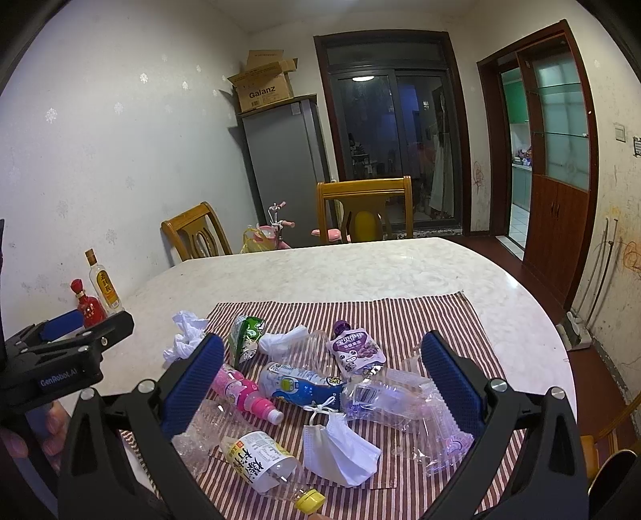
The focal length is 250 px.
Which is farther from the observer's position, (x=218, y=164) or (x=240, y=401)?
(x=218, y=164)

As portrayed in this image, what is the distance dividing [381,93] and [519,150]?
9.616 feet

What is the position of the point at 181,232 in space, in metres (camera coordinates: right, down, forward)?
(-0.727, -0.160, 1.096)

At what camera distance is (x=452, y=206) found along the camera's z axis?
2.65 meters

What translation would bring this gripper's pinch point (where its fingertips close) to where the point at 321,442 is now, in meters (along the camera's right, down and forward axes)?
(-0.004, 0.150, 0.077)

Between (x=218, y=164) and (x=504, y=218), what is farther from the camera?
(x=504, y=218)

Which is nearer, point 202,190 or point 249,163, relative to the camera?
point 202,190

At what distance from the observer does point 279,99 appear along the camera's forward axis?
63.66 inches

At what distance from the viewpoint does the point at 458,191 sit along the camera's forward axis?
248.7 centimetres

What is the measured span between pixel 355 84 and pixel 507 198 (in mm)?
2181

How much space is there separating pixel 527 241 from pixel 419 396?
232.2 cm

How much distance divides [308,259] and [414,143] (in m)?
2.39

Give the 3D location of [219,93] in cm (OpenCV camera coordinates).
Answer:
(-81.0, -132.0, 143.5)

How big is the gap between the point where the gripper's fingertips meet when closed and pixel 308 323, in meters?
0.38

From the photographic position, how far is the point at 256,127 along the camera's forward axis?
1699mm

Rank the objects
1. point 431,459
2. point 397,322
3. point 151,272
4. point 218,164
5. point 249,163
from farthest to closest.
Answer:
point 249,163
point 218,164
point 151,272
point 397,322
point 431,459

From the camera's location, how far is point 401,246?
0.76 m

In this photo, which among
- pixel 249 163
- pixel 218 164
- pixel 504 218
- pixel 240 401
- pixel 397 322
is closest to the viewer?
pixel 240 401

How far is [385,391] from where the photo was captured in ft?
0.83

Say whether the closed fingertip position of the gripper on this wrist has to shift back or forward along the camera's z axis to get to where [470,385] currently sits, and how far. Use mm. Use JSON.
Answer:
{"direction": "back", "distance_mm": 61}

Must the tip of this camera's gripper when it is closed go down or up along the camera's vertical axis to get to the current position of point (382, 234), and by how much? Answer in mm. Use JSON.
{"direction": "up", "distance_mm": 162}

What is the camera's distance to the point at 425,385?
0.25 m

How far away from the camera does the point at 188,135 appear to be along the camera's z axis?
1155 mm

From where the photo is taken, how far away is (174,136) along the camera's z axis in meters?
1.04

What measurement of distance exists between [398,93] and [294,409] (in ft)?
9.41

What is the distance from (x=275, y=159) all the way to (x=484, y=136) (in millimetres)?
2266

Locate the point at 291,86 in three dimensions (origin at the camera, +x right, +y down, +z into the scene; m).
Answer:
(-0.320, -1.734, 1.924)
